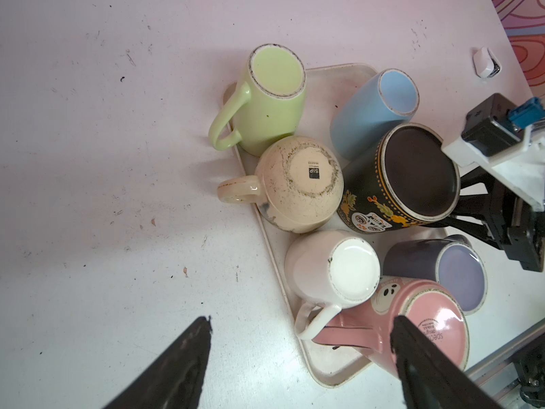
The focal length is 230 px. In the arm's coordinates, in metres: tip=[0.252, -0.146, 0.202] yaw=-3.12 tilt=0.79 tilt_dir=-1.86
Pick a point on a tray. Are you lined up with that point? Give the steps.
Tray: pixel (326, 375)
Going straight down, the gripper lands at: (251, 292)
Error right in the image ≈ 0.093 m
Error up in the image ≈ -0.091 m
Image right, in the arm's axes = (cos(yaw), sin(yaw)) = (cos(-3.12), sin(-3.12)) = (-1.000, -0.022)
Image up, in the arm's axes = (-sin(yaw), cos(yaw)) = (0.022, -1.000)
Move = error right × image right + error up × image up = 0.093 × (-1.000, -0.022) + (-0.091) × (0.022, -1.000) = (-0.095, 0.089) m
New position = tip + move = (0.252, -0.146) + (-0.095, 0.089) = (0.157, -0.057) m
Length of the move = √((-0.095)² + 0.089²) = 0.130 m
Lined up (within 0.02 m)? 0.130 ≥ 0.02, so no
